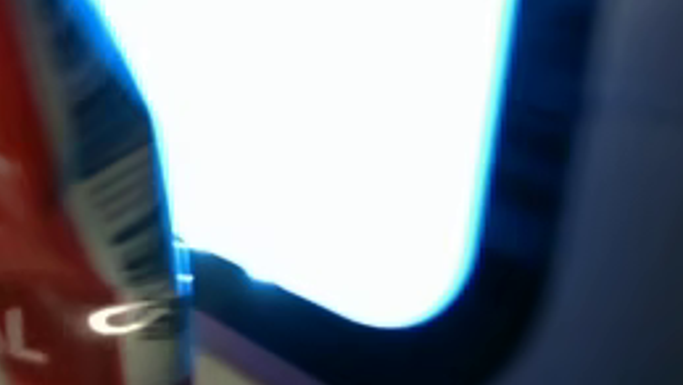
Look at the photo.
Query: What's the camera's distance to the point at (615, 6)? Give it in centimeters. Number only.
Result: 5.4
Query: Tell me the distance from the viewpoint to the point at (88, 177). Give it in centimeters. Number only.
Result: 5.8
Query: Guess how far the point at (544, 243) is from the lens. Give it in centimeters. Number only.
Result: 6.0
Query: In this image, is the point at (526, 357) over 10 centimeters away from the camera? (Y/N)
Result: N.
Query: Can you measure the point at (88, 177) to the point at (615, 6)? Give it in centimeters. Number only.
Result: 3.4
